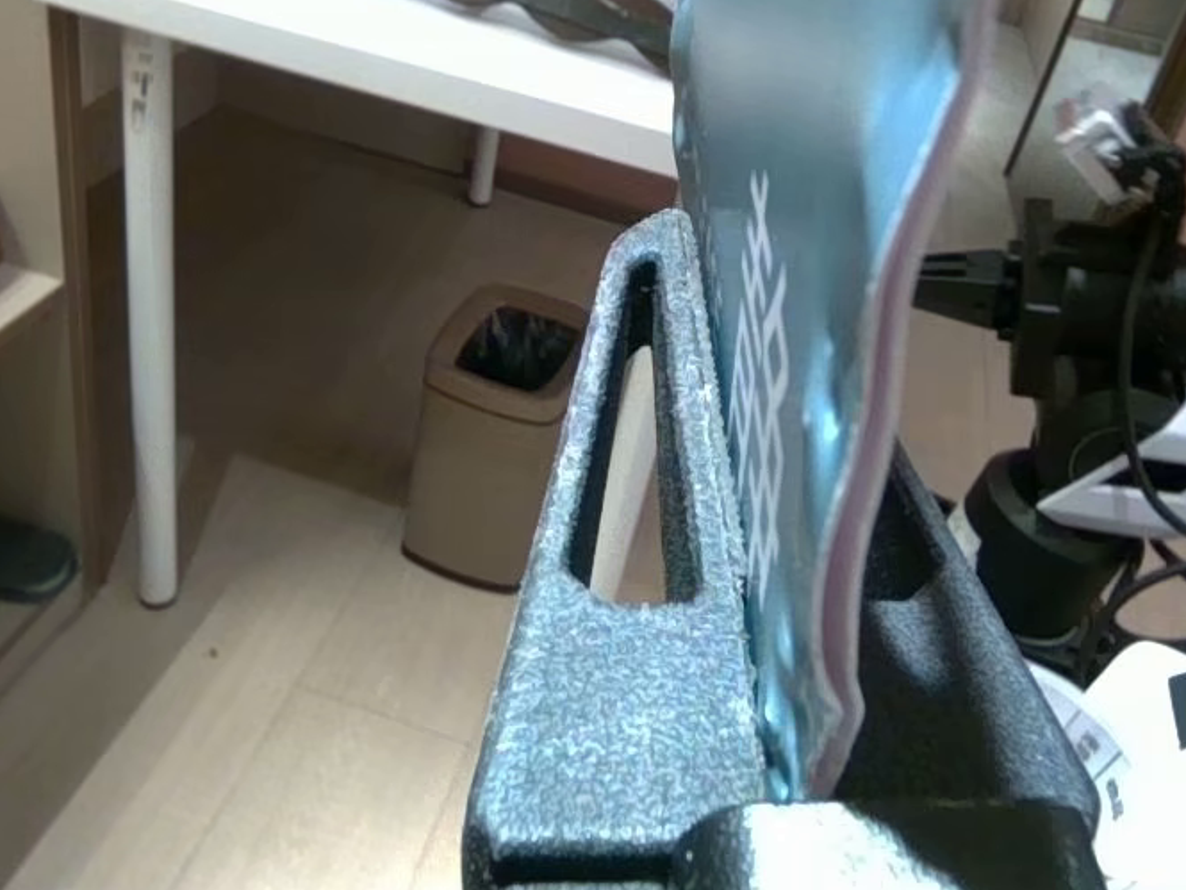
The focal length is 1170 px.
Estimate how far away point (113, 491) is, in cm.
125.7
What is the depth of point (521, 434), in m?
1.247
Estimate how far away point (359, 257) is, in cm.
190.7
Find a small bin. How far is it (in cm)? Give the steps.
Location: (503, 357)
Opposite edges: (449, 575), (520, 289)
Apparent size = √((520 - 449)² + (575 - 289)²) = 295 px
True size ≈ 34.7 cm
Distance = focal length · true size / apparent size = 1170 · 34.7 / 295 = 137.6 cm
